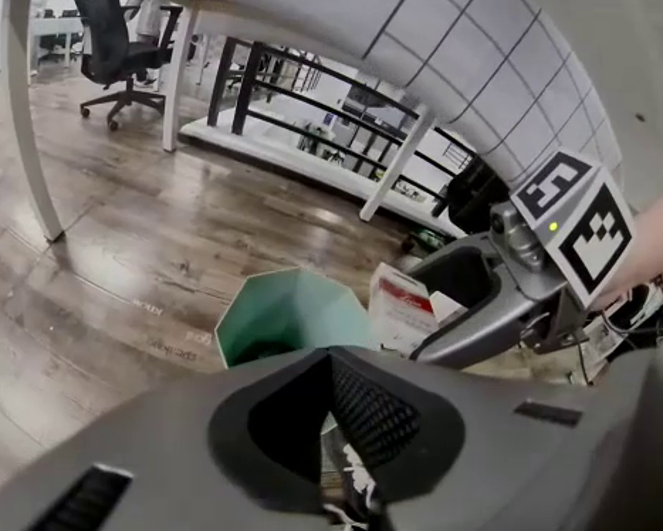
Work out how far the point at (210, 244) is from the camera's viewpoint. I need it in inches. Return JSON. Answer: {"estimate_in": 23.6}
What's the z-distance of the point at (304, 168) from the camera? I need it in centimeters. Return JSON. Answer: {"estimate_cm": 103.2}
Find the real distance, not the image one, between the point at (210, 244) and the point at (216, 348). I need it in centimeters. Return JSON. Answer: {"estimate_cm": 32.1}
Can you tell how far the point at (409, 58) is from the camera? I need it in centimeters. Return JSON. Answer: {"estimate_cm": 13.5}
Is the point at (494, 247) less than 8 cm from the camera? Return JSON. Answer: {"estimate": false}
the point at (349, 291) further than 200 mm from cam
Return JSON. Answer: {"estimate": true}
